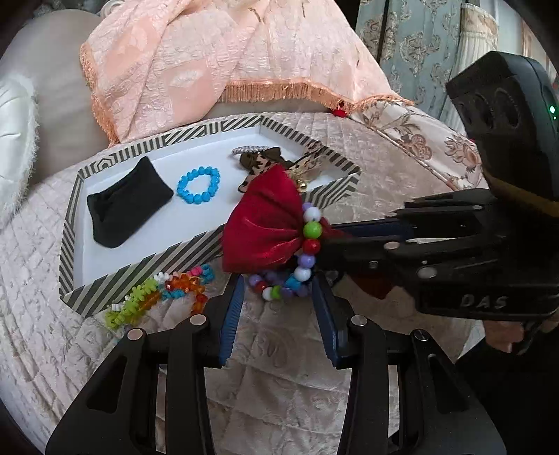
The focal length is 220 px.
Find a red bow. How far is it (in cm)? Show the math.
Location: (262, 232)
Edges: (261, 174), (264, 269)
Span in pixels = sqrt((264 - 261)^2 + (269 - 174)^2) = 95 px
Real span ≈ 5.4 cm
Distance from the camera = focal length * real span / span in pixels = 220 * 5.4 / 95 = 12.5 cm
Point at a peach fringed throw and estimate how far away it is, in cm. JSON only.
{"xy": [158, 62], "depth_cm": 29.8}
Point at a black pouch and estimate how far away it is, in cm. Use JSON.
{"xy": [126, 204], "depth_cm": 16.4}
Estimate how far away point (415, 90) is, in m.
0.811
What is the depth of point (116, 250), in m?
0.167
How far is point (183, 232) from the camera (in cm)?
19.2
